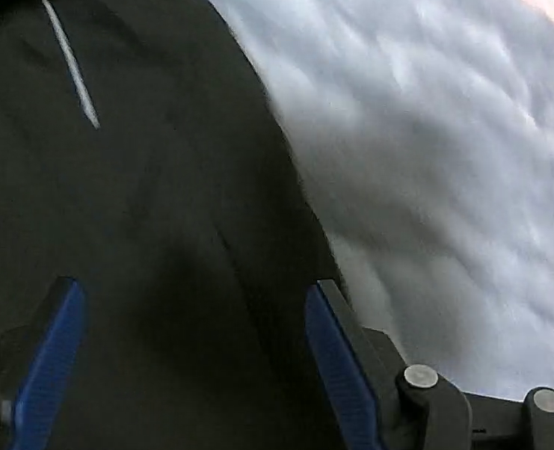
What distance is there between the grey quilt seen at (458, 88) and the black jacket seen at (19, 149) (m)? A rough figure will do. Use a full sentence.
The segment joining the grey quilt seen at (458, 88) and the black jacket seen at (19, 149) has a length of 0.22 metres.
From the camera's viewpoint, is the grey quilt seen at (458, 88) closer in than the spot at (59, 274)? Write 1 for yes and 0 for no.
0
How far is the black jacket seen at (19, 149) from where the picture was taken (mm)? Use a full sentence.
The distance between the lens and the black jacket seen at (19, 149) is 191 millimetres.
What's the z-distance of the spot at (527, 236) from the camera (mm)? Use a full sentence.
The camera sees the spot at (527, 236) at a depth of 208 millimetres.
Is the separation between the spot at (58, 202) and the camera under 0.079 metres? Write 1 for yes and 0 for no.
0
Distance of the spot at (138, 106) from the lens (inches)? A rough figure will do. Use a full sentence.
The distance from the camera to the spot at (138, 106) is 7 inches.
